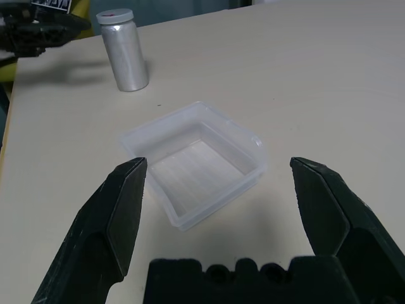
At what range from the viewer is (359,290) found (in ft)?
0.240

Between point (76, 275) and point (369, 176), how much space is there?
0.797ft

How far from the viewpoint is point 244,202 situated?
215 millimetres

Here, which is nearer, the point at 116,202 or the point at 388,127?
the point at 116,202

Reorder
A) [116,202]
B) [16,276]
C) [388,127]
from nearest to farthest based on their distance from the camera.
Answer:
1. [116,202]
2. [16,276]
3. [388,127]

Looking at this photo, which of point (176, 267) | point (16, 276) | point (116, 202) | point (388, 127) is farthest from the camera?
point (388, 127)

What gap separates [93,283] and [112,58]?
0.349m

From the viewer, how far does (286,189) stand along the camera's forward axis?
0.222m

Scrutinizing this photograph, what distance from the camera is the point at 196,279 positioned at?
2.27 inches

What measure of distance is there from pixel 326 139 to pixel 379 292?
22.1 cm

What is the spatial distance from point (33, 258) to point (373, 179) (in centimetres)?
28.7

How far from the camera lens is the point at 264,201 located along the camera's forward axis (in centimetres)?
21.4

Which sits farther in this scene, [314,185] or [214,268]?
[314,185]

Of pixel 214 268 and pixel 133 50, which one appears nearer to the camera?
pixel 214 268

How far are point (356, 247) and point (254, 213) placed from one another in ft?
0.436

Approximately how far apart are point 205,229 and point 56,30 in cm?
32.0

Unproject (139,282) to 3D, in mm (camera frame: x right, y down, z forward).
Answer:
(-41, 91, 174)

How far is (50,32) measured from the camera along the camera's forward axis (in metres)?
0.325

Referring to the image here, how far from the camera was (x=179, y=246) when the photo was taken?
7.49 inches

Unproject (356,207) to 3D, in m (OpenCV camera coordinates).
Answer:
(0.051, 0.018, 0.080)

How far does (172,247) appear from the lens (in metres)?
0.190

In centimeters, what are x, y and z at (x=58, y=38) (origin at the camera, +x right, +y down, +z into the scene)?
(-18.7, -15.1, 33.2)

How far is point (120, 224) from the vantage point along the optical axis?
0.084m
